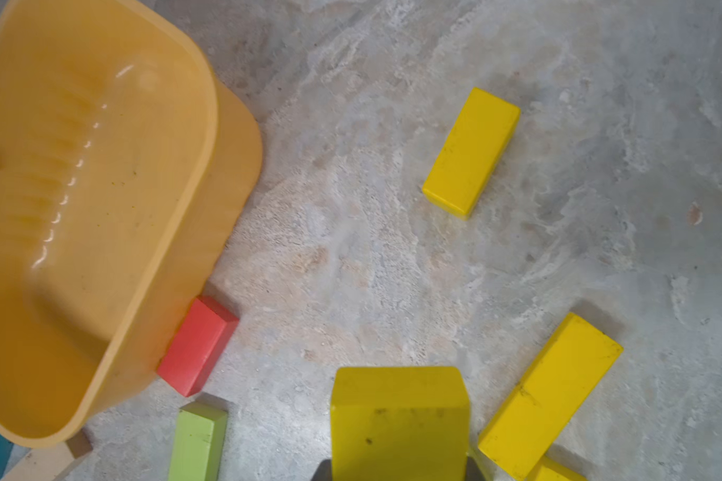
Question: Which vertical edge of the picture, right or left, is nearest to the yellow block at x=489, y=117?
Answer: right

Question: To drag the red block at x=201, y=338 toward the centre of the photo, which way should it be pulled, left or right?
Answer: right

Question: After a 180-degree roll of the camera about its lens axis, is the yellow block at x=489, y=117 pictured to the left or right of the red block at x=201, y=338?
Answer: left

